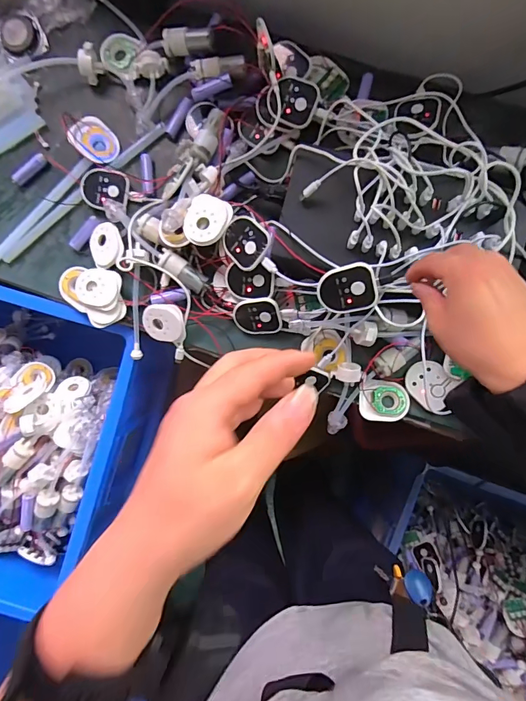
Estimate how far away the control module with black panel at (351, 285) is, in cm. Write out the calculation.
Edge pixels: (316, 288), (377, 288)
Real size ≈ 6.2 cm
Size in the image = 377 − 316 = 61 px
Focal length ≈ 390 px
Depth = focal length × real size / size in the image = 390 × 6.2 / 61 = 39.6 cm
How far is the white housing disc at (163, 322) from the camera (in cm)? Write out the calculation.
Edge pixels: (142, 324), (185, 324)
Real size ≈ 5.3 cm
Size in the image = 185 − 142 = 43 px
Depth = focal length × real size / size in the image = 390 × 5.3 / 43 = 48.1 cm
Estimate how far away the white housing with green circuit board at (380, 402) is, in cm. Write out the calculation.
Edge pixels: (358, 399), (410, 400)
Real size ≈ 6.2 cm
Size in the image = √((410 − 358)² + (400 − 399)²) = 52 px
Depth = focal length × real size / size in the image = 390 × 6.2 / 52 = 46.5 cm
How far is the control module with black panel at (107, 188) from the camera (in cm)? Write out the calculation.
Edge pixels: (79, 188), (129, 188)
Real size ≈ 6.3 cm
Size in the image = 129 − 79 = 50 px
Depth = focal length × real size / size in the image = 390 × 6.3 / 50 = 49.1 cm
